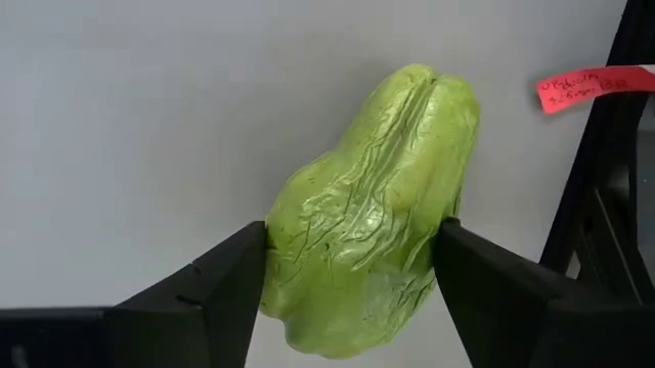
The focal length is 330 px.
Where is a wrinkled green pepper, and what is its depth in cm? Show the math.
Pixel: (370, 209)
Opposite edges: (284, 185), (437, 230)
Apparent span = √((437 - 284)² + (230 - 185)²) = 159 px
Real span ≈ 5.0 cm
Depth = focal length · real span / apparent span = 330 · 5.0 / 159 = 10.4 cm
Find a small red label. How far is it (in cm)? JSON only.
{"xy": [596, 84], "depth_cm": 14.2}
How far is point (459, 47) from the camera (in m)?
0.150
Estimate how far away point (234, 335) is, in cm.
7.6
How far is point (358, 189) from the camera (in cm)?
9.9
